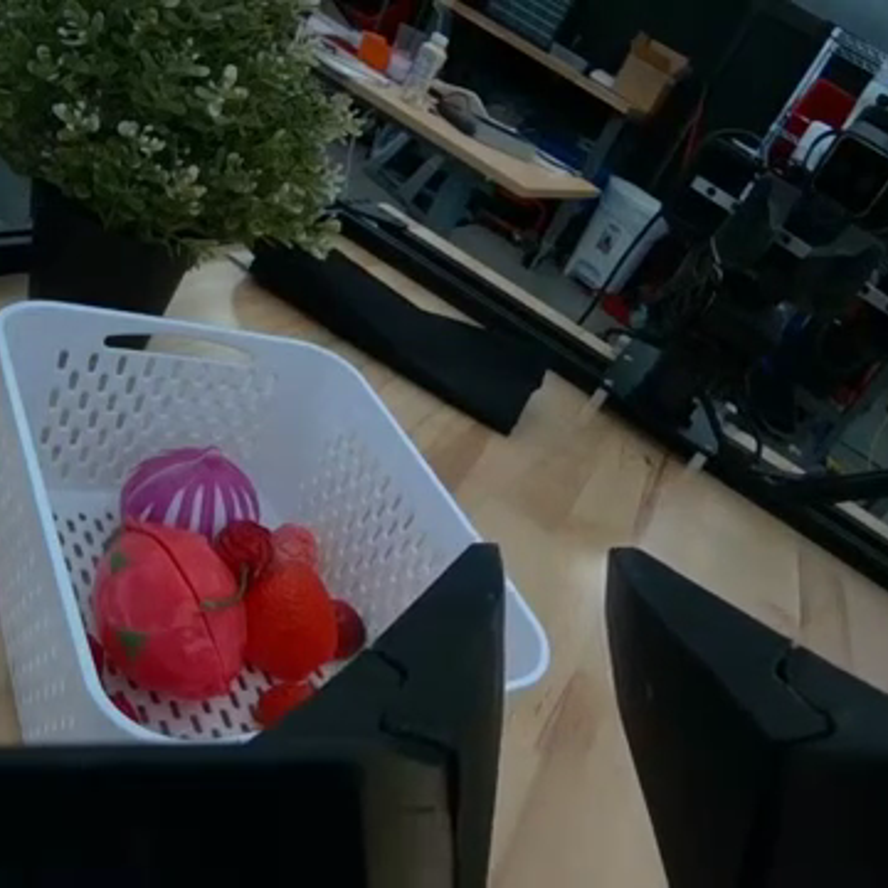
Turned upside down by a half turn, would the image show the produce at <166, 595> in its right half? Yes.
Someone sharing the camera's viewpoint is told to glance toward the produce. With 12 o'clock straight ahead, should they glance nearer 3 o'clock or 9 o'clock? 9 o'clock.
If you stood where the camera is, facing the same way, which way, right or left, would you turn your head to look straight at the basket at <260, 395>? Left.
